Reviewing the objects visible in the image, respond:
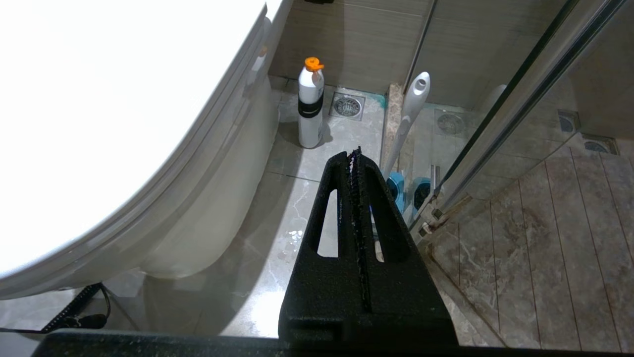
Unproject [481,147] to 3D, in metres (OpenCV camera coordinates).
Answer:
(0.177, -0.034, 0.341)

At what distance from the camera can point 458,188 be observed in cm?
38.7

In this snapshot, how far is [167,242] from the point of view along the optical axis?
565 millimetres

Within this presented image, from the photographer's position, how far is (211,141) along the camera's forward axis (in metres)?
0.432

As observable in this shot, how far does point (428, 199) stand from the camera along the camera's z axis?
471 mm

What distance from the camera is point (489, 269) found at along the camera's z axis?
716 millimetres

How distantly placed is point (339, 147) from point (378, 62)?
0.272 meters

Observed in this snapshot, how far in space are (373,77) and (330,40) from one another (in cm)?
17.1

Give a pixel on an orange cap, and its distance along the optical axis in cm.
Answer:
[312, 64], 68.7 cm

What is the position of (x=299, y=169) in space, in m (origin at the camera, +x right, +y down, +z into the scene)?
(-0.046, -0.026, 0.868)

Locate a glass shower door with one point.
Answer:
[520, 99]

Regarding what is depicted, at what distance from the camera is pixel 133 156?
339mm

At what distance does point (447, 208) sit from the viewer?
0.425m

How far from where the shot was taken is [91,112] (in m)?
0.365

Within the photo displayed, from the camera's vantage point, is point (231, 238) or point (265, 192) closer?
point (231, 238)

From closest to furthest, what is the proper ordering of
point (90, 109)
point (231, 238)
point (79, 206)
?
point (79, 206), point (90, 109), point (231, 238)

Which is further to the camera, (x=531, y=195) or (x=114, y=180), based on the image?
(x=531, y=195)

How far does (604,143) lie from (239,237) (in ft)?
3.328

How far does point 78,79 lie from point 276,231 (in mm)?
496
